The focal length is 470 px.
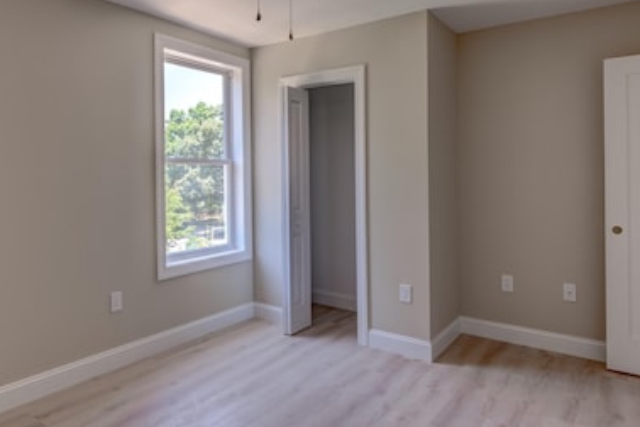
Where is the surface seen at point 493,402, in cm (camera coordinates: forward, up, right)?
(288, -106, 96)

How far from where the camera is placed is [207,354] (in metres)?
3.37

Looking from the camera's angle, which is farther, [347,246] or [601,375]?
[347,246]

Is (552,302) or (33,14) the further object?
(552,302)

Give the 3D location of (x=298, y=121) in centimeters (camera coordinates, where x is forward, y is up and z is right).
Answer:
(398, 81, -20)

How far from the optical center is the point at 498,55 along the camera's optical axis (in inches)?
146

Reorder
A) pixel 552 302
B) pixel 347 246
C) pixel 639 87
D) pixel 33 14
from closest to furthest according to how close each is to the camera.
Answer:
pixel 33 14 → pixel 639 87 → pixel 552 302 → pixel 347 246

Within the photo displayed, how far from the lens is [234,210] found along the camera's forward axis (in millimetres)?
4135

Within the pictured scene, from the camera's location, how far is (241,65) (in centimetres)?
395

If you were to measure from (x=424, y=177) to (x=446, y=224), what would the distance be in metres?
0.53

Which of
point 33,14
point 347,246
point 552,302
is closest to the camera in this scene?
point 33,14

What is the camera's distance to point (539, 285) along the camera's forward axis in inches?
147

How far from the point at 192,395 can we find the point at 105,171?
150 cm

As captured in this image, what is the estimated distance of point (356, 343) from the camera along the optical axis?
374 centimetres

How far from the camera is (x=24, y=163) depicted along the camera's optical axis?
2.47 m

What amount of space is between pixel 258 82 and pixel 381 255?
6.06ft

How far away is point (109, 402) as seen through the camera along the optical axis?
2642 mm

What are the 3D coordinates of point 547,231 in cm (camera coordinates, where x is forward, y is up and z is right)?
(369, -11, 164)

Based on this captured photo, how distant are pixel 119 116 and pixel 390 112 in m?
1.92

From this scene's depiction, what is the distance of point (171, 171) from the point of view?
3.49 meters

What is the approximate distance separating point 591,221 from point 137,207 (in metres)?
3.18

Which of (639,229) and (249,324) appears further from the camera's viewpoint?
(249,324)

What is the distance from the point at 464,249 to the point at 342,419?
1.92 m
